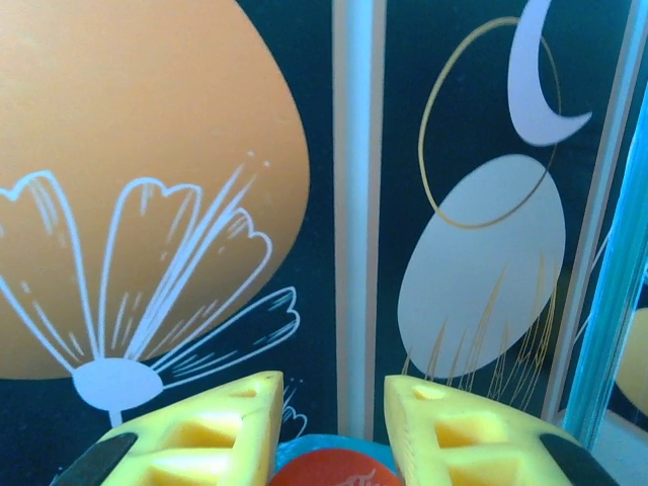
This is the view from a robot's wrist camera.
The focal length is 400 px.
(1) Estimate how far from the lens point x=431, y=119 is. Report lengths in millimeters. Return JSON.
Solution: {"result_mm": 326}
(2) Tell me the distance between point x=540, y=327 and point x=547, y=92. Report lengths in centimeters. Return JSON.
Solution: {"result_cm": 29.5}
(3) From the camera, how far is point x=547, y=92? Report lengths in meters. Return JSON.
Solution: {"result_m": 0.385}
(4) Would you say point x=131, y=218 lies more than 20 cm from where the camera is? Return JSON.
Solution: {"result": true}
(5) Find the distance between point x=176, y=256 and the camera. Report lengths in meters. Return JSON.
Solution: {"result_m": 0.260}
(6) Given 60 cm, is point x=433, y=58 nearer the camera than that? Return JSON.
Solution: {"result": true}
